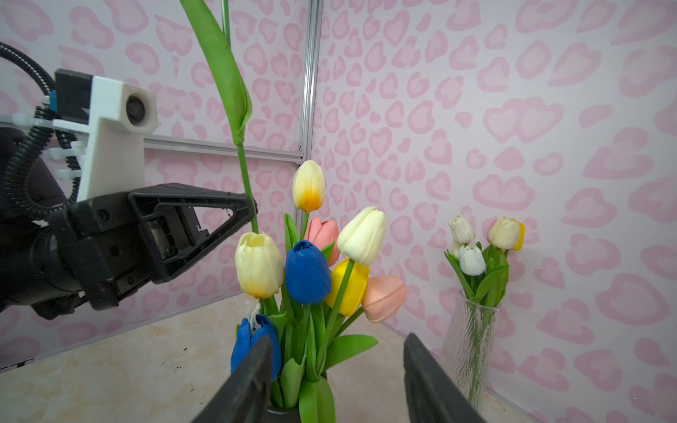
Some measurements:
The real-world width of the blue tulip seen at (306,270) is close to 0.032 meters.
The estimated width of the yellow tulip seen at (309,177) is 0.031 meters.
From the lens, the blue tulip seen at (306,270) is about 0.165 meters away.
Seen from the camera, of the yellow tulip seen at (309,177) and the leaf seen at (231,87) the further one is the yellow tulip.
